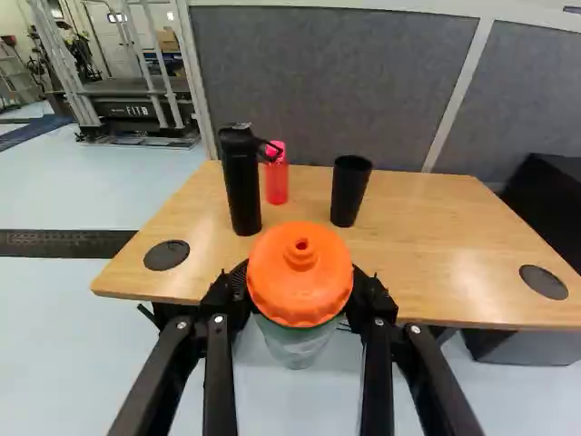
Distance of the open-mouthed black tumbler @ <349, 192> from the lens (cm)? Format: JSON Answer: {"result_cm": 50}
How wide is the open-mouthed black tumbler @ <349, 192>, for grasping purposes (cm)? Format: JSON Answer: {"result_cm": 8}
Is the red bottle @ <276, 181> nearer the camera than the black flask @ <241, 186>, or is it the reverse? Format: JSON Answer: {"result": "black flask"}
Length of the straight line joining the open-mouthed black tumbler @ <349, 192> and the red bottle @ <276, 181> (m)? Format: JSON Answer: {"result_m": 0.22}
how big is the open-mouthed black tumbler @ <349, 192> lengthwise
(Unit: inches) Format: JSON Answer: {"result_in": 7}
